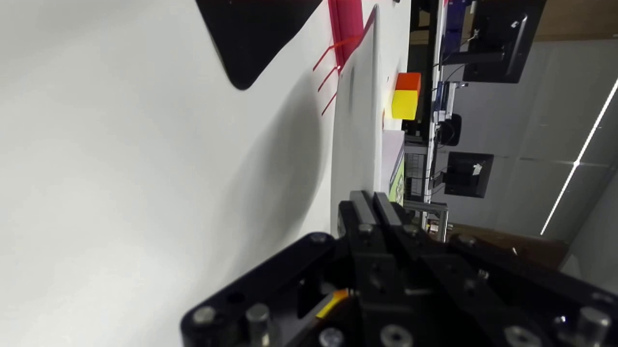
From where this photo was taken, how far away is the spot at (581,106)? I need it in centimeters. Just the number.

401.7

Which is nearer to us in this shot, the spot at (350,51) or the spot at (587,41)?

spot at (350,51)

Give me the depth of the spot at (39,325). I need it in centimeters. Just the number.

11.8

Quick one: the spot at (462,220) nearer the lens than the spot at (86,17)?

no

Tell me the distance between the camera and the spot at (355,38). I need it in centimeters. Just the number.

36.0

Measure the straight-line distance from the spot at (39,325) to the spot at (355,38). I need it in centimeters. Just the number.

34.9

